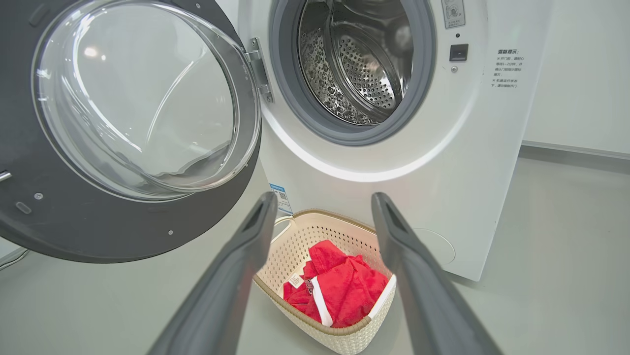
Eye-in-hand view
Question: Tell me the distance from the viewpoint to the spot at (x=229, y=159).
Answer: Estimated at 0.457 m.

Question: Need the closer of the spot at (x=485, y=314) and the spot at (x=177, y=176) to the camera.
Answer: It looks like the spot at (x=177, y=176) is nearer.

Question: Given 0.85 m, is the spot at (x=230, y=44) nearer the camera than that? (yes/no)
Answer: yes

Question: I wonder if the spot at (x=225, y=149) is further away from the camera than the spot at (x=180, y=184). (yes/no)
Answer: yes

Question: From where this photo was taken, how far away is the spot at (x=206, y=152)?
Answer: The depth is 0.418 m.

